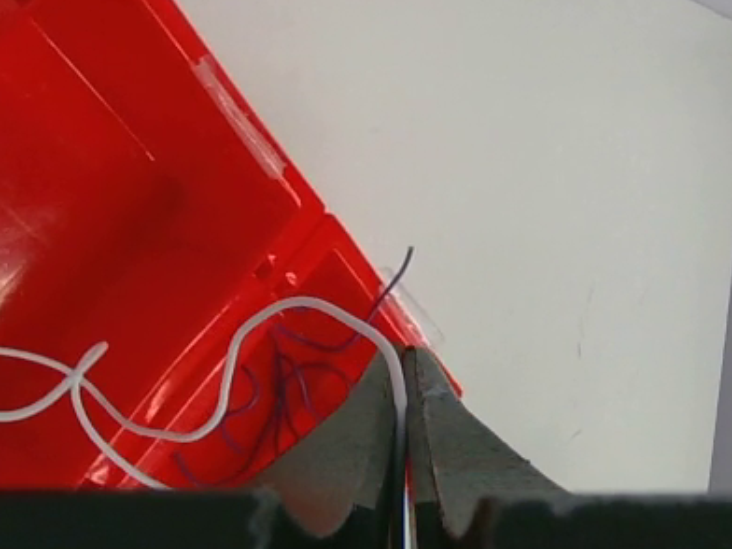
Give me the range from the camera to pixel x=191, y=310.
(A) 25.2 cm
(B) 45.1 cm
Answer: A
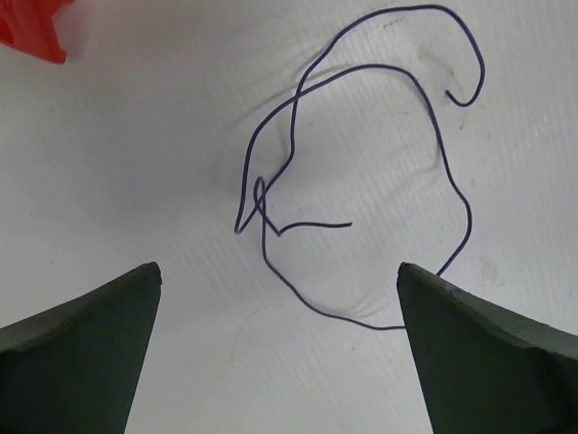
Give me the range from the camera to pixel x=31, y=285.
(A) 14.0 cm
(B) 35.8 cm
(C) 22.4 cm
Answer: C
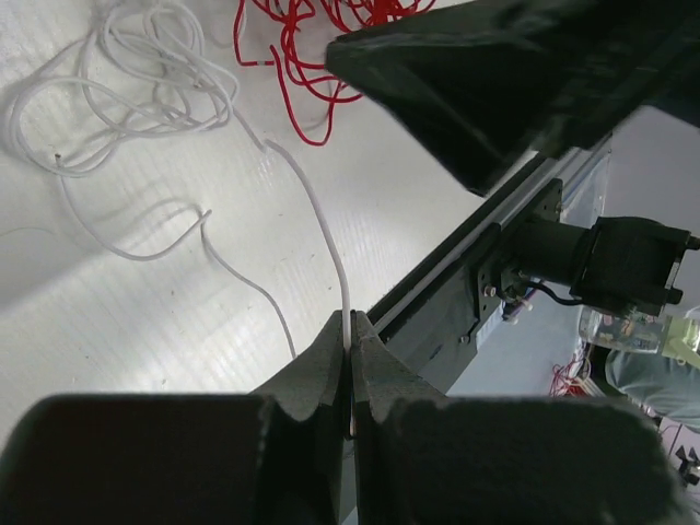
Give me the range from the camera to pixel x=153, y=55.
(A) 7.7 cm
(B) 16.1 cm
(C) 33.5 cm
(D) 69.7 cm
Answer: B
